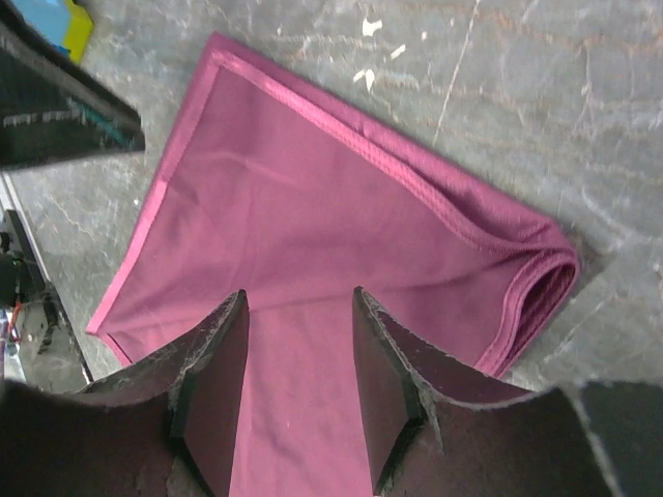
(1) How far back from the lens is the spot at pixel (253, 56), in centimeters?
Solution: 26.1 cm
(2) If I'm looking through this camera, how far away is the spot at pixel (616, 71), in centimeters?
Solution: 15.4 cm
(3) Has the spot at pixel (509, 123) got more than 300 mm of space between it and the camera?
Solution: No
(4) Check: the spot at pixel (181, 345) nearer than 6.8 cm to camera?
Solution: No
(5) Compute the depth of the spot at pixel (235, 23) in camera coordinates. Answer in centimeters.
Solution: 27.8 cm
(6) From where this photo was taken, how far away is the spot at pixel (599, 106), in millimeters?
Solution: 156 mm
